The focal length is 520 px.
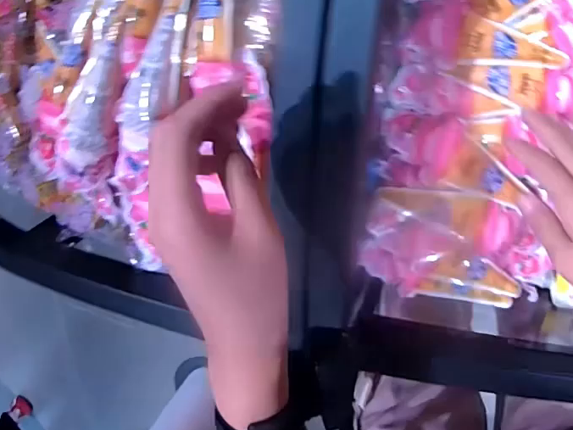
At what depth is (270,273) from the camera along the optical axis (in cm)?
24.7

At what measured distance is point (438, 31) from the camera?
395 millimetres

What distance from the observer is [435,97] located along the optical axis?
1.434ft

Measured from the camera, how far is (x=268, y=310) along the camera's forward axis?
0.819 ft

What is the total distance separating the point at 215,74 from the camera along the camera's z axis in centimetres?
38.3

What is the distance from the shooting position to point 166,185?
23.5 centimetres

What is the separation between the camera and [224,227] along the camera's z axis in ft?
0.780
